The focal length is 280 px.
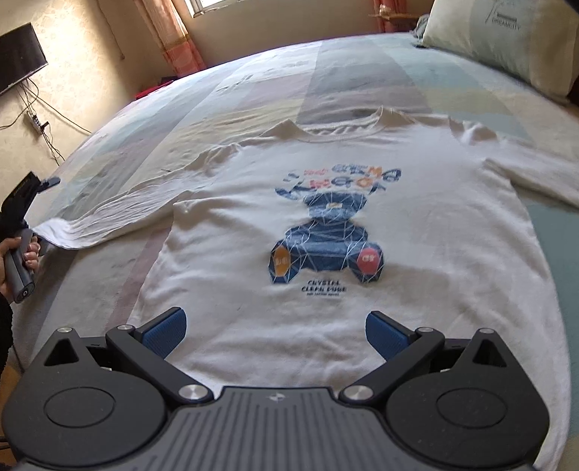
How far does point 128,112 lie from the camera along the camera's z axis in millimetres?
1170

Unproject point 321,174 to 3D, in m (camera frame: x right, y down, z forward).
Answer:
(0.039, -0.076, 0.338)

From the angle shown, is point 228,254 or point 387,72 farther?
point 387,72

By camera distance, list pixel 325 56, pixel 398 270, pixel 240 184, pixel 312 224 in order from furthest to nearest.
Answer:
pixel 325 56, pixel 240 184, pixel 312 224, pixel 398 270

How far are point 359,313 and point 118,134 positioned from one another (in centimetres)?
105.6

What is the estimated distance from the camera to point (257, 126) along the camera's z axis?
502 mm

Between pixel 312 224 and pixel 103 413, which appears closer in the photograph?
pixel 103 413

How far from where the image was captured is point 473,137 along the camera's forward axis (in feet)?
1.060

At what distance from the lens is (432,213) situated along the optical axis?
25.3cm

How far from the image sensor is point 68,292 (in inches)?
12.75

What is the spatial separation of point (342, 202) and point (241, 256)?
4.76 inches

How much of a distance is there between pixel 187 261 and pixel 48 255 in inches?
16.36

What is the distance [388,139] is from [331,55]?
2.316 feet

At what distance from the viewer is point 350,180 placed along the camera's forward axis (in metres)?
0.316

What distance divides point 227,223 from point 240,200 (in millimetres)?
38

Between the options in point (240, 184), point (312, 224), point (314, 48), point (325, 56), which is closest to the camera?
point (312, 224)

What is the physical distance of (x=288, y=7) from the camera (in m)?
1.770

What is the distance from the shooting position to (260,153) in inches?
16.35

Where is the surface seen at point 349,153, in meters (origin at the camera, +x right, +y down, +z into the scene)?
(0.079, -0.108, 0.353)

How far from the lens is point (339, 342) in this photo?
19.5 centimetres

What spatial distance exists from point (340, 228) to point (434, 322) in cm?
12.6

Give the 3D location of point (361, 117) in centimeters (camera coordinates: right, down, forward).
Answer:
(11.9, -19.6, 42.4)

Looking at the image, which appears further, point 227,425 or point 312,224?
point 312,224
